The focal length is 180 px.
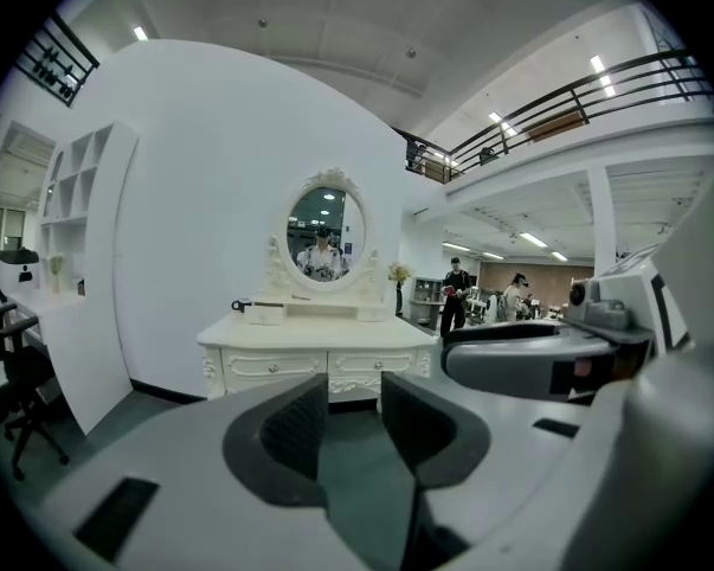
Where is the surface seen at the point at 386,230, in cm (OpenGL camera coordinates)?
(18.9, 35.3, -110.5)

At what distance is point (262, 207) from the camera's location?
2.913 feet

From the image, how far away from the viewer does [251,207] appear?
871 millimetres

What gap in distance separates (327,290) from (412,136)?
3625 millimetres

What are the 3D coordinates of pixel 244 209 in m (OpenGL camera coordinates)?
(-0.627, 0.431, -0.861)

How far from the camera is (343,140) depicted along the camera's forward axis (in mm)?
955

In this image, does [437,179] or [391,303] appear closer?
[391,303]

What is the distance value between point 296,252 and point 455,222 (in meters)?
4.817

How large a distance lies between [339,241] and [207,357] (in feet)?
2.884

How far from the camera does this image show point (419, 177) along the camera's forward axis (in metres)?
3.047

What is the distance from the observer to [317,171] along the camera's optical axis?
941mm

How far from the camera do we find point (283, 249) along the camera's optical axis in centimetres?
91.1

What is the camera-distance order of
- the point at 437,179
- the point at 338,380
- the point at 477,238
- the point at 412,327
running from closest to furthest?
the point at 338,380 < the point at 412,327 < the point at 437,179 < the point at 477,238

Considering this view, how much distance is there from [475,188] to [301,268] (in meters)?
3.159

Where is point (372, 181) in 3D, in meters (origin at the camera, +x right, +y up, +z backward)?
(0.098, 0.664, -1.049)

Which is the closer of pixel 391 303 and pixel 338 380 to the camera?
pixel 338 380

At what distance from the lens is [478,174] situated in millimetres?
2285

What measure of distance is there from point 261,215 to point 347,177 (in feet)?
1.749

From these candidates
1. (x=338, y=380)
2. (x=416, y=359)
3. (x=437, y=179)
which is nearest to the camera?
(x=338, y=380)

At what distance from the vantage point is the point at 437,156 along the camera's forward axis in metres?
3.104

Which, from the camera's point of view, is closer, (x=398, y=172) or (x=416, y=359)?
(x=416, y=359)

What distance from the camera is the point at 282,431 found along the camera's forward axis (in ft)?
0.219

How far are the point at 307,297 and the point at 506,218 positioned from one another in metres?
4.952
